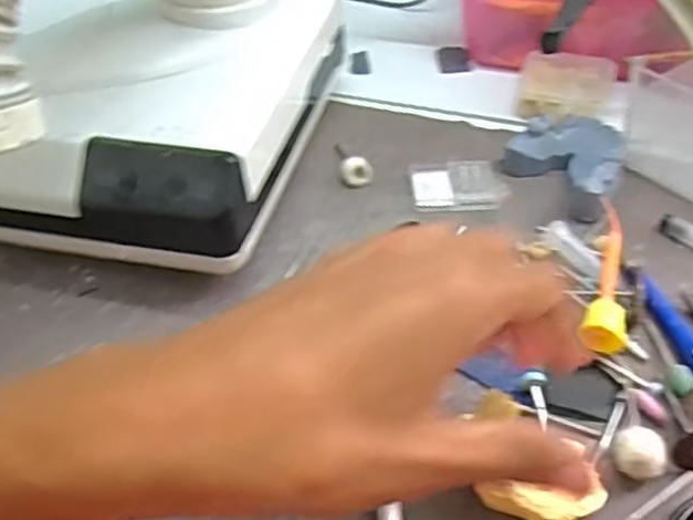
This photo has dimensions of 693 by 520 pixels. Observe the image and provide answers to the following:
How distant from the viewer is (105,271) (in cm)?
36.0

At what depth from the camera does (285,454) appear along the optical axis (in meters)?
0.181

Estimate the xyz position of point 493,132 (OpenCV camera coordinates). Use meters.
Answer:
(0.090, -0.078, 0.451)

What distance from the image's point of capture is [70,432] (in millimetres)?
173

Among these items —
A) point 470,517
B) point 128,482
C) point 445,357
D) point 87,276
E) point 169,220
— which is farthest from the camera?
point 87,276

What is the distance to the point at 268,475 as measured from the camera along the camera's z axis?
0.180m

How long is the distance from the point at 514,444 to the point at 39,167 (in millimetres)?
244

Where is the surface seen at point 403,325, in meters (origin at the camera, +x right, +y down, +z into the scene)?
(0.015, 0.017, 0.195)

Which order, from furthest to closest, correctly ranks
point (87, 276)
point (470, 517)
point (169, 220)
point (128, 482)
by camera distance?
1. point (87, 276)
2. point (169, 220)
3. point (470, 517)
4. point (128, 482)

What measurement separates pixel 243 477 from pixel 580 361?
7.32 inches

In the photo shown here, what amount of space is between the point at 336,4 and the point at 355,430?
316 mm

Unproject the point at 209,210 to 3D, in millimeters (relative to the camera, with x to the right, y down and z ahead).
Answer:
(-59, -21, 318)

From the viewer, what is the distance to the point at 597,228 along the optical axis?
37.2 centimetres

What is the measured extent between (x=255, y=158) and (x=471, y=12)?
0.734 ft

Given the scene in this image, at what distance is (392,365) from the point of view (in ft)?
0.637

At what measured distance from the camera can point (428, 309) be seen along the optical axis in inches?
7.83

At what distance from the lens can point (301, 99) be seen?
1.264ft

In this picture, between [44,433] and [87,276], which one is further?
[87,276]

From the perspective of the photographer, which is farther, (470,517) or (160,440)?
(470,517)

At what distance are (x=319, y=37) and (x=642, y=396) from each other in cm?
25.0

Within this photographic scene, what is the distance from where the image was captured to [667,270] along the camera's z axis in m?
0.352

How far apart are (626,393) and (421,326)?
14.3 centimetres

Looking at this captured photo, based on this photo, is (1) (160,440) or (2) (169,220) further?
(2) (169,220)
